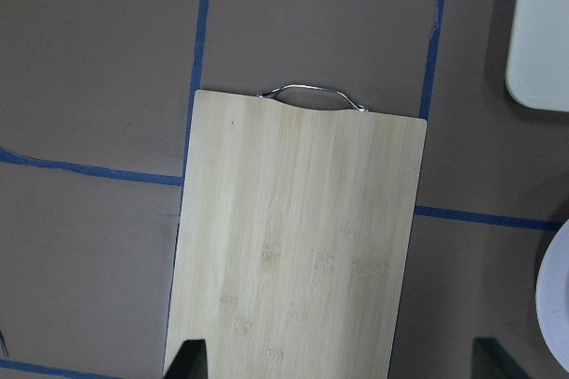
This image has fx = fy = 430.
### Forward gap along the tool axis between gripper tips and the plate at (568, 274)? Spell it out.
twenty-seven centimetres

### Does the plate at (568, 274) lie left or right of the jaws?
right

